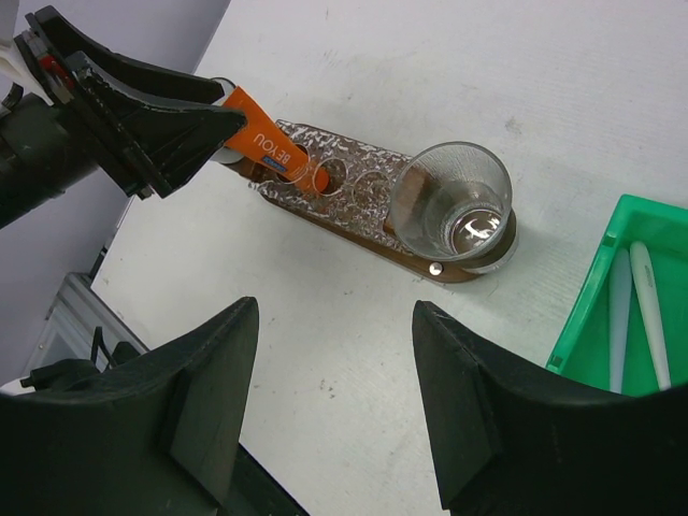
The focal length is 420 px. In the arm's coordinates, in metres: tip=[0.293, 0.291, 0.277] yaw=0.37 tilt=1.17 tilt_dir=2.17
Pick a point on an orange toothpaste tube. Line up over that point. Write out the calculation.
Orange toothpaste tube: at (261, 140)
Going straight down, the gripper lands at: (479, 341)
Error right in the picture ≈ -0.138 m
Error up in the picture ≈ 0.163 m
Picture right, in the arm's axes = (cos(yaw), sin(yaw)) = (cos(0.37), sin(0.37)) = (0.932, 0.362)
Picture up, in the arm's axes = (-sin(yaw), cos(yaw)) = (-0.362, 0.932)
Move = error right * picture right + error up * picture up = -0.138 * (0.932, 0.362) + 0.163 * (-0.362, 0.932) = (-0.188, 0.102) m
Target = tip + move = (0.293, 0.291) + (-0.188, 0.102) = (0.105, 0.393) m
Length of the move = sqrt((-0.188)^2 + 0.102^2) = 0.214 m
Lined up to begin with (within 0.02 m)? 0.214 >= 0.02, so no
